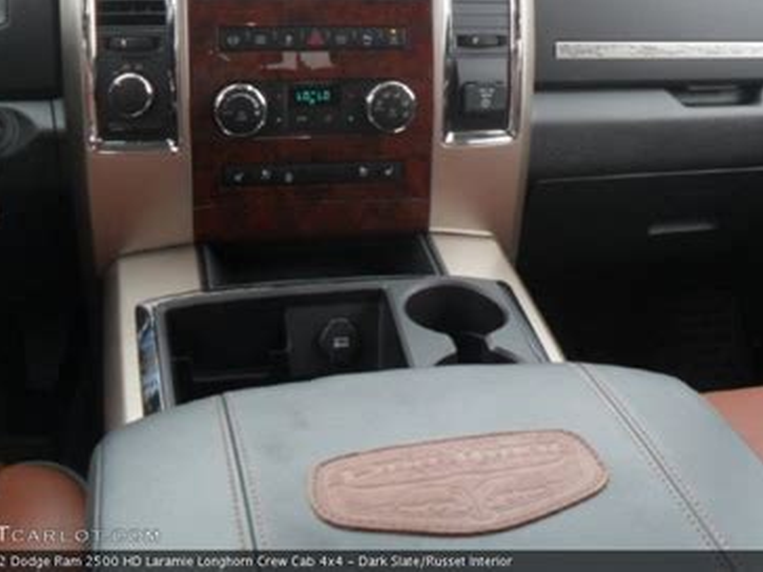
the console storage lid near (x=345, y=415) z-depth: 1.10 m
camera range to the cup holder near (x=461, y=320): 1.39 m
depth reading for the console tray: 1.38 m
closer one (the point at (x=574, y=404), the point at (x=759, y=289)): the point at (x=574, y=404)
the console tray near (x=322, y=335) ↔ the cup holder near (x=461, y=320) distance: 0.11 m
